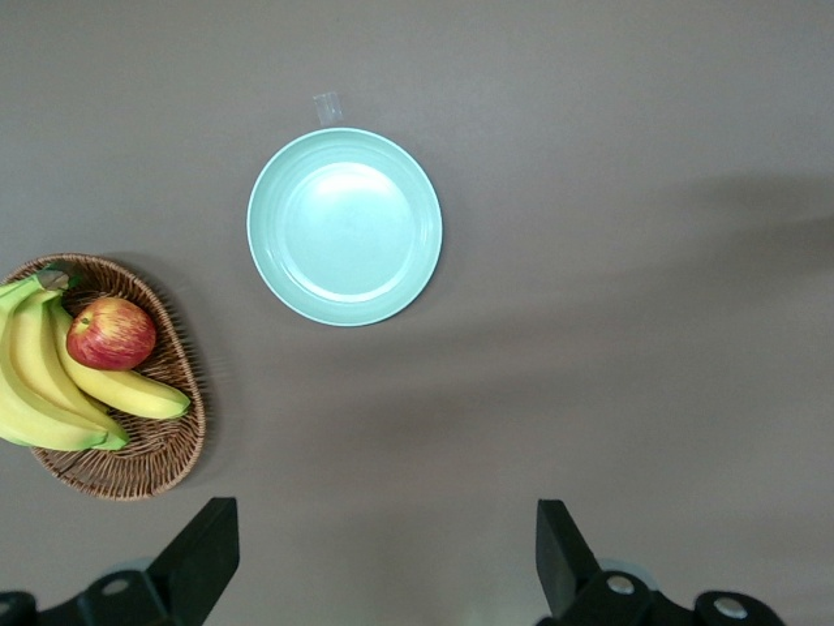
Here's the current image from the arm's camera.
Query: Find the true width of the mint-green plate at <343, 222>. [cm] No need to be exact.
Result: approx. 20 cm
